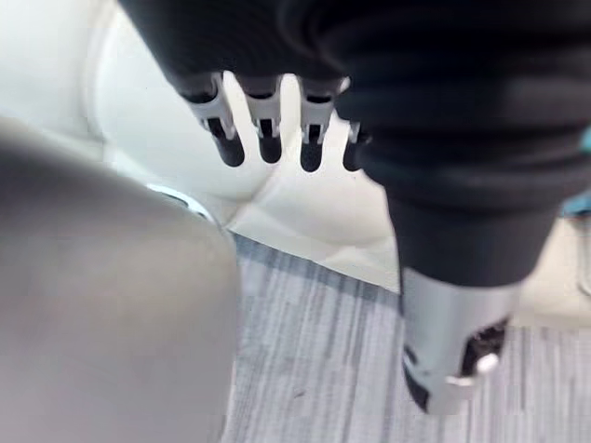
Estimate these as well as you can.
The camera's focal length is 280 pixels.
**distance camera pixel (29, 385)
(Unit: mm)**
94

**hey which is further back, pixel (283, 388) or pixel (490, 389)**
pixel (490, 389)

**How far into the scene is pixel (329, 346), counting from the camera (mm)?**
625

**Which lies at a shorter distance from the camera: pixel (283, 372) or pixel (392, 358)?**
pixel (283, 372)

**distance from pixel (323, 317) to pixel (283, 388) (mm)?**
165

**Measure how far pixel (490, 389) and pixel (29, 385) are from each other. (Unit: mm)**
1055

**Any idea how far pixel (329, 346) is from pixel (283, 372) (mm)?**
119

